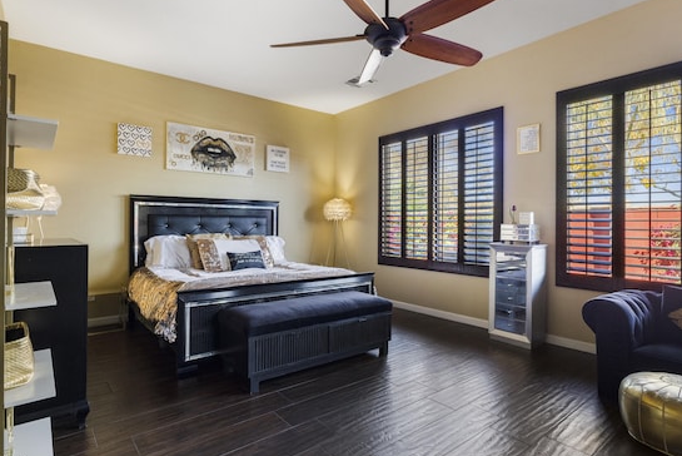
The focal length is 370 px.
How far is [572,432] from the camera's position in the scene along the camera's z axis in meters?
2.21

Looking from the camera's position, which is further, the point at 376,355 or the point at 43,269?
the point at 376,355

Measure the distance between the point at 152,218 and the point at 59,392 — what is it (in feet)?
8.52

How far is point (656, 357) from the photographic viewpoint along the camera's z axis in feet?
7.97

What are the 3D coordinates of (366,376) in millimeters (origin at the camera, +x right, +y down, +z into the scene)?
(197, 1172, 2977)

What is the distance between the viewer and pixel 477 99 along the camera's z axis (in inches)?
172

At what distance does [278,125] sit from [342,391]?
4.12 m

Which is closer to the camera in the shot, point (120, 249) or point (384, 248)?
point (120, 249)

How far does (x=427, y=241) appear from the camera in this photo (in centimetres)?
495

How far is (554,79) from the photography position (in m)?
3.72

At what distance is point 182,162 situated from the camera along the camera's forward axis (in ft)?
15.5

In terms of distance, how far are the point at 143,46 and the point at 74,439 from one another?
3.61m

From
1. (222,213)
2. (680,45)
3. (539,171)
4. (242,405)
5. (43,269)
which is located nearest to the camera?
(43,269)

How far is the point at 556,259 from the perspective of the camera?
3729mm

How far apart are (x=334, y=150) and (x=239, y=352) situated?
4314mm

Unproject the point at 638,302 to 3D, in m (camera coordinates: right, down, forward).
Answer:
(2.15, 0.53, 2.71)

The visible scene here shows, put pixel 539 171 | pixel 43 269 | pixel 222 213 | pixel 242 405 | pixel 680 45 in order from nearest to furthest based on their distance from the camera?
pixel 43 269, pixel 242 405, pixel 680 45, pixel 539 171, pixel 222 213

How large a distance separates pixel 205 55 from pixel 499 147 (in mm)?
3430

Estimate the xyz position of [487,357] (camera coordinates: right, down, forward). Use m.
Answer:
(1.33, 1.17, 3.41)

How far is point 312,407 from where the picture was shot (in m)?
2.47

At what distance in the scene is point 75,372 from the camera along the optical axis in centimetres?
220

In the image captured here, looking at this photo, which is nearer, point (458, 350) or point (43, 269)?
point (43, 269)

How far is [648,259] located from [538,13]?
2.33 m
